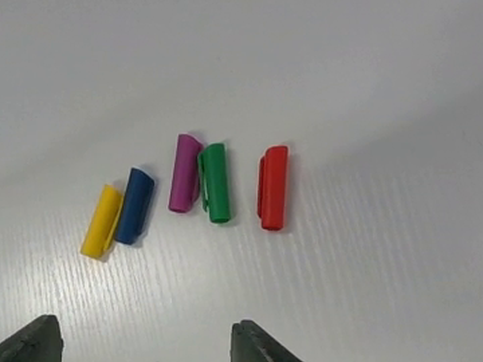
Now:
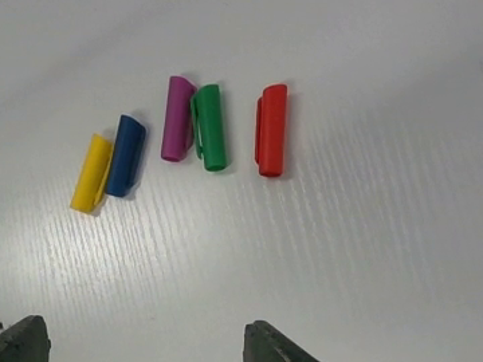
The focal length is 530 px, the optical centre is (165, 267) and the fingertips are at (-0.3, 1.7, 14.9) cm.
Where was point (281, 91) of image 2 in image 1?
[282, 152]
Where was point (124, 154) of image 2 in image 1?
[133, 204]
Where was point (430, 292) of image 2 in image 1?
[421, 343]
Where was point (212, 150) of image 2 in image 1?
[217, 203]
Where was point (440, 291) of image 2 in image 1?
[430, 342]
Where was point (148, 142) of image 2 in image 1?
[156, 194]
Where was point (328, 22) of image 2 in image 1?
[325, 90]
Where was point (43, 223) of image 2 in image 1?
[53, 266]
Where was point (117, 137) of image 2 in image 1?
[127, 188]
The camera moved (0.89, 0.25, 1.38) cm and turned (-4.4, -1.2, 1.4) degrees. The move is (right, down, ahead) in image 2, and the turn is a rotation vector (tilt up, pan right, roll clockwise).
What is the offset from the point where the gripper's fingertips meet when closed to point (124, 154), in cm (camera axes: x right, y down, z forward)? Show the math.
Same point in image 1: (133, 204)
Lens distortion: small
With the camera's turn undone = (133, 204) rotated by (4.4, 1.2, -1.4) degrees = (142, 163)
Shift in x = 142 - 124 = 18 px
Pixels from centre = 142 - 165 = -23 px
Depth = (focal length * move right - pixels from centre * move ahead) / shift = (530 * 0.89 - (-23) * 1.38) / 18 = (471.7 - (-31.74)) / 18 = 503.44 / 18 = 28.0 cm
Right of the camera = (x - centre x) * depth / focal length = (124 - 165) * 28.0 / 530 = -2.2 cm
Down from the camera = (y - centre y) * depth / focal length = (154 - 267) * 28.0 / 530 = -6.0 cm
Offset = (right, down, depth) - fingertips = (-2.2, -6.0, 28.0) - (-0.3, 1.7, 14.9) = (-1.9, -7.7, 13.1) cm
Between the fingers? no
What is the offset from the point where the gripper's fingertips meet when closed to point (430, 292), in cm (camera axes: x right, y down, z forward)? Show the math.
Same point in image 1: (421, 343)
Lens distortion: small
With the camera's turn undone = (421, 343) rotated by (4.4, 1.2, -1.4) degrees = (434, 296)
Shift in x = 434 - 430 = 4 px, too small to triangulate
Depth: about 21.8 cm
Right of the camera = (x - centre x) * depth / focal length = (430 - 165) * 21.8 / 530 = 10.9 cm
Down from the camera = (y - centre y) * depth / focal length = (292 - 267) * 21.8 / 530 = 1.0 cm
Offset = (right, down, depth) - fingertips = (10.9, 1.0, 21.8) - (-0.3, 1.7, 14.9) = (11.2, -0.7, 6.9) cm
Between the fingers? no
